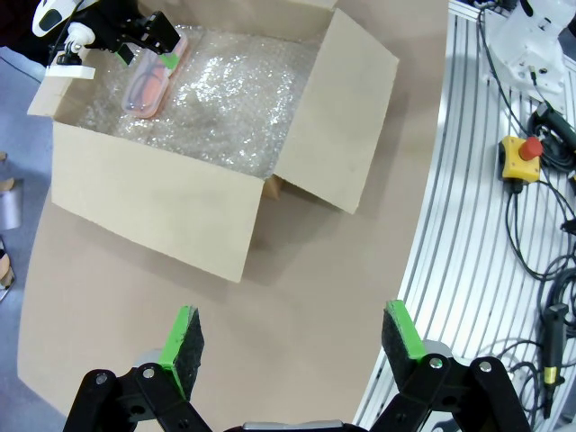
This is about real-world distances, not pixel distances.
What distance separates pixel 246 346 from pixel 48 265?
36.6cm

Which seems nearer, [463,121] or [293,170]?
[293,170]

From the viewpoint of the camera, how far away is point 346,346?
1.301ft

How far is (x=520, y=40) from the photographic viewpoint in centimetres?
49.0

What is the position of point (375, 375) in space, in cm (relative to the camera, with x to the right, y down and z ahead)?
(15.6, 27.3, 51.9)

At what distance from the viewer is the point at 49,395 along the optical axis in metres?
0.417

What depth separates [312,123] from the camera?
0.342 metres

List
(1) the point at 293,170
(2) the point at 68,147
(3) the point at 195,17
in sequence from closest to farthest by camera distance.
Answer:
(1) the point at 293,170
(2) the point at 68,147
(3) the point at 195,17

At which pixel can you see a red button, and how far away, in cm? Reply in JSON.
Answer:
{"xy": [534, 146], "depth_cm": 45.1}

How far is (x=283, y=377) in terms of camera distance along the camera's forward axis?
397 mm

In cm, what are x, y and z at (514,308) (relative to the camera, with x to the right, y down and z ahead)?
(43.9, 16.9, 50.9)

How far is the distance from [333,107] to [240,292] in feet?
0.843

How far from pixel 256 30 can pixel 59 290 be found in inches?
20.76

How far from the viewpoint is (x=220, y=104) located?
0.449 meters

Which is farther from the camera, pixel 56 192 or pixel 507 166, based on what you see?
pixel 507 166

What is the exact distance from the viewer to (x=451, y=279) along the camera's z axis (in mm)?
533

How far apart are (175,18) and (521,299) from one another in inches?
32.24

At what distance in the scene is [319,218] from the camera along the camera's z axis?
1.388 feet
